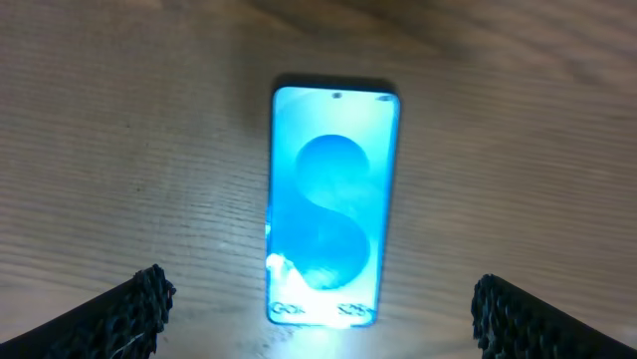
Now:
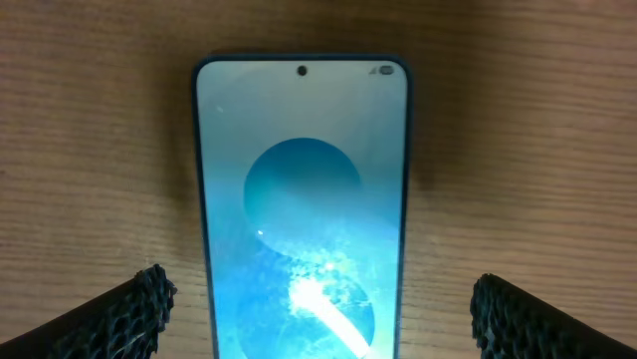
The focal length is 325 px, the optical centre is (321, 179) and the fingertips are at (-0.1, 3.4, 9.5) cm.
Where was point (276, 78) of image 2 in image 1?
[321, 98]
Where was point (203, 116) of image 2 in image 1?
[276, 118]
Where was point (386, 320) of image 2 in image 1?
[374, 265]
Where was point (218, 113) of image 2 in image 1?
[285, 117]
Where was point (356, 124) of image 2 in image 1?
[366, 128]
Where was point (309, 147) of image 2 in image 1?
[337, 140]
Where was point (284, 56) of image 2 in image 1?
[327, 86]
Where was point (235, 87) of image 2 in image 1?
[297, 102]
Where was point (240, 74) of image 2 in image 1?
[301, 95]
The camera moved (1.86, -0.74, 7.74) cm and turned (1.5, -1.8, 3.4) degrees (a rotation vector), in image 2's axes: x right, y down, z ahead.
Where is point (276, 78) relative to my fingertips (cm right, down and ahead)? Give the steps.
Match in image 1: (321, 98)
Lens distortion: small
With the camera's turn undone = (321, 98) rotated by (-1.5, 1.8, -3.4) degrees = (327, 107)
Parallax in x = 327 − 276 = 51 px
Pixels from centre = 327 − 321 = 6 px
Depth = (focal length × move right − pixels from centre × move ahead) ÷ parallax = (325 × 1.86 − 6 × 7.74) ÷ 51 = (604.5 − 46.44) ÷ 51 = 558.06 ÷ 51 = 10.9 cm
Right of the camera = (x − centre x) × depth ÷ focal length = (276 − 321) × 10.9 ÷ 325 = -1.5 cm
Down from the camera = (y − centre y) × depth ÷ focal length = (78 − 179) × 10.9 ÷ 325 = -3.4 cm
From the fingertips = (right, down, depth) − fingertips = (-1.5, -3.4, 10.9) − (-0.1, 3.4, 9.5) = (-1.4, -6.8, 1.4) cm
Between the fingers? no
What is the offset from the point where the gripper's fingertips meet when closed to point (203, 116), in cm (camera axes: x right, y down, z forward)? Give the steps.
Match in image 1: (276, 118)
Lens distortion: small
With the camera's turn undone = (276, 118) rotated by (-1.5, 1.8, -3.4) degrees = (283, 129)
Parallax in x = 283 − 203 = 80 px
Pixels from centre = 283 − 321 = -38 px
Depth = (focal length × move right − pixels from centre × move ahead) ÷ parallax = (325 × 1.86 − (-38) × 7.74) ÷ 80 = (604.5 − (-294.12)) ÷ 80 = 898.62 ÷ 80 = 11.2 cm
Right of the camera = (x − centre x) × depth ÷ focal length = (203 − 321) × 11.2 ÷ 325 = -4.1 cm
Down from the camera = (y − centre y) × depth ÷ focal length = (116 − 179) × 11.2 ÷ 325 = -2.2 cm
From the fingertips = (right, down, depth) − fingertips = (-4.1, -2.2, 11.2) − (-0.1, 3.4, 9.5) = (-4.0, -5.6, 1.7) cm
Between the fingers? no
